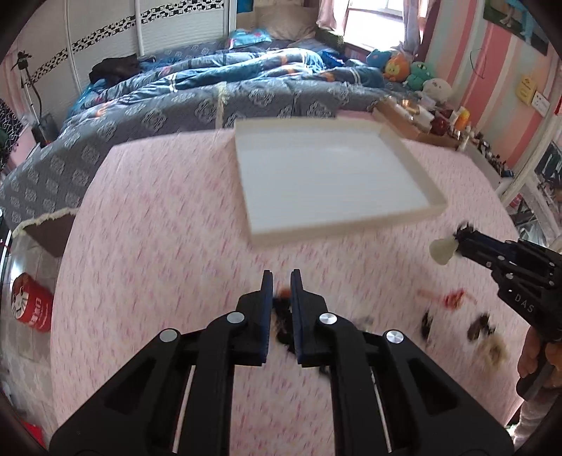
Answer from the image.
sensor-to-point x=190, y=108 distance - 21.4 in
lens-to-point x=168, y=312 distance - 7.5 in
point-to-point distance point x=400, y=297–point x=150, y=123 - 28.8 in
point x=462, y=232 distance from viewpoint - 10.1 in
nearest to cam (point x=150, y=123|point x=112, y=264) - point x=112, y=264
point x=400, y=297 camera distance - 8.8 in
